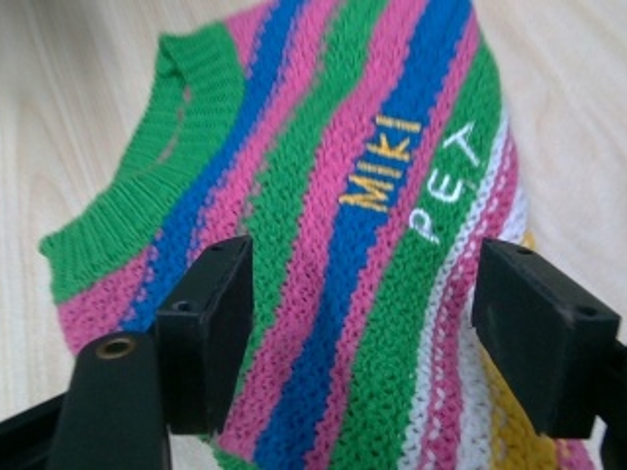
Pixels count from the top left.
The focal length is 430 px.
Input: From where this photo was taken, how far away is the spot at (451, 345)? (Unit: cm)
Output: About 9.3 centimeters.
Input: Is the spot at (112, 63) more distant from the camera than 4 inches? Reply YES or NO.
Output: YES.
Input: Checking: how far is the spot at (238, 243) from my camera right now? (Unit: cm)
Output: About 9.1 centimeters.
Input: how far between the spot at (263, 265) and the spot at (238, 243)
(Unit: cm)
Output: About 1.5 centimeters.
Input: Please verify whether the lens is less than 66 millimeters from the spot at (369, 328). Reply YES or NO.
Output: NO.
